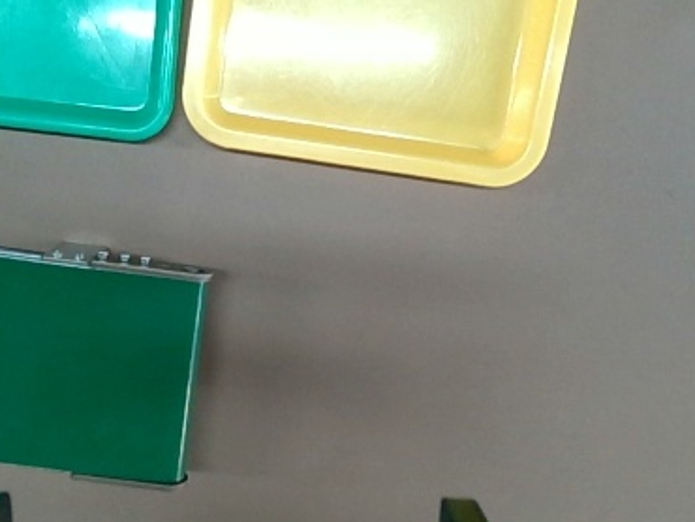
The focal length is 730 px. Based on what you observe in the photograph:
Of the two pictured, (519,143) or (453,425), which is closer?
(519,143)

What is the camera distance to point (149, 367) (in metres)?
0.495

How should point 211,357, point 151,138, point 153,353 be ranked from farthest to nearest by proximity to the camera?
1. point 211,357
2. point 151,138
3. point 153,353

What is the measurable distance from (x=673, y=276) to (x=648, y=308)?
1.22 inches

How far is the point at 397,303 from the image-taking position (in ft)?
1.889

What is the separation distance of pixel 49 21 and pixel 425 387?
0.401 metres

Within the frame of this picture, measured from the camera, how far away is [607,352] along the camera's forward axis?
60.2cm

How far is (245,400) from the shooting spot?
1.895 feet

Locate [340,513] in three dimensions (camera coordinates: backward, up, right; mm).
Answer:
(-605, -209, -7)

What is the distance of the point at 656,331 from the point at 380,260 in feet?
0.756

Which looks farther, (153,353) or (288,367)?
(288,367)

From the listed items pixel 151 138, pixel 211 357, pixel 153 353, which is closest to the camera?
pixel 153 353

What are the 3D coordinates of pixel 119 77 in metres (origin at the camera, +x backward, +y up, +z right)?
(-0.522, 0.135, -0.169)

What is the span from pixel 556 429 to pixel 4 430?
1.400ft

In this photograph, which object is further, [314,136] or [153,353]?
[314,136]

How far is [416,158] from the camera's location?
0.536 meters

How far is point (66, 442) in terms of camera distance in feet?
1.630

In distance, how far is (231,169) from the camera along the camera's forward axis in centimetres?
54.3

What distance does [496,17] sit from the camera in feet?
1.784

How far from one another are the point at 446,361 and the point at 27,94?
381 millimetres

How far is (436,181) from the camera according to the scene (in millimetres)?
558

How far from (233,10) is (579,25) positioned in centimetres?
25.5

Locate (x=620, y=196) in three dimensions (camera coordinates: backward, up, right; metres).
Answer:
(-0.579, 0.050, 0.209)
